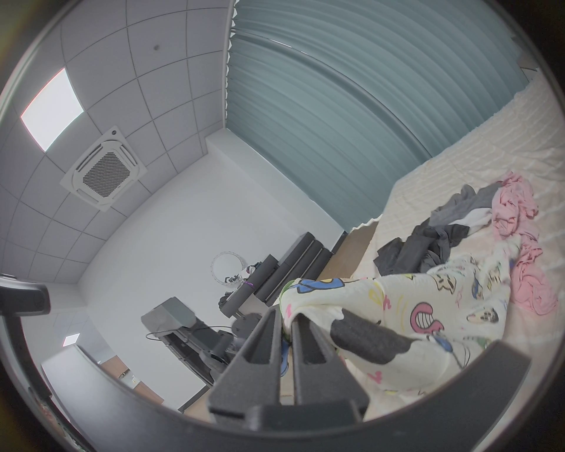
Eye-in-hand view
Prompt: Work out which of the point at <394, 154> and the point at <216, 117> is closer to the camera.
Response: The point at <394, 154>

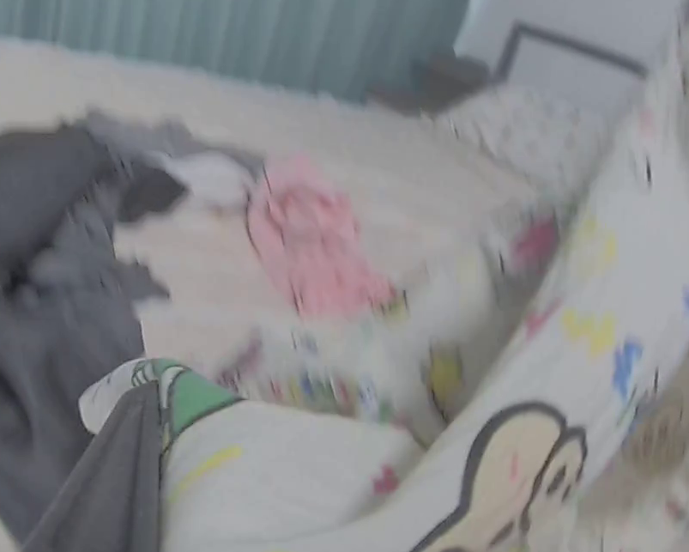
Prompt: Work out which of the point at <123, 245> and the point at <323, 20> is closer to the camera.
Response: The point at <123, 245>

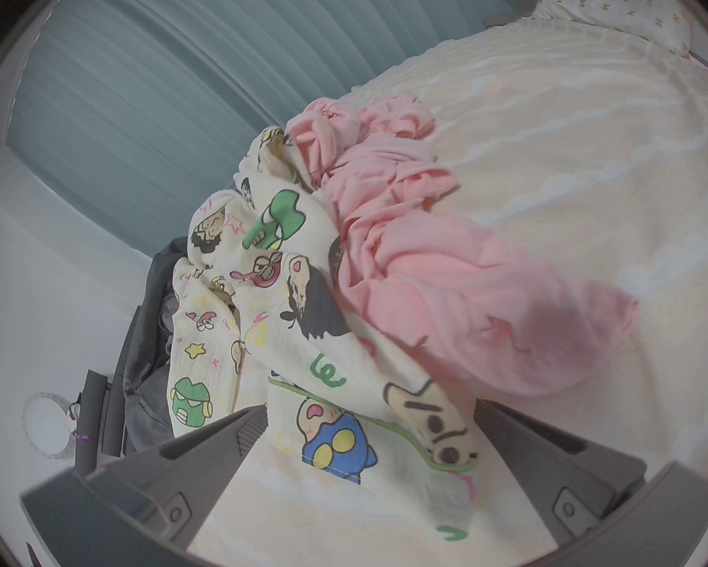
Prompt: Work out which of the point at <401, 97> and the point at <350, 258> is closer to the camera.
Response: The point at <350, 258>

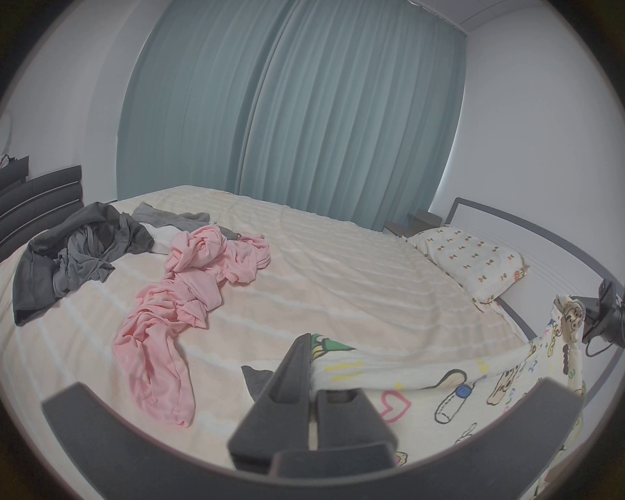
Prompt: Work out which of the point at <243, 389> and the point at <354, 208> is closer to the camera.
Response: The point at <243, 389>

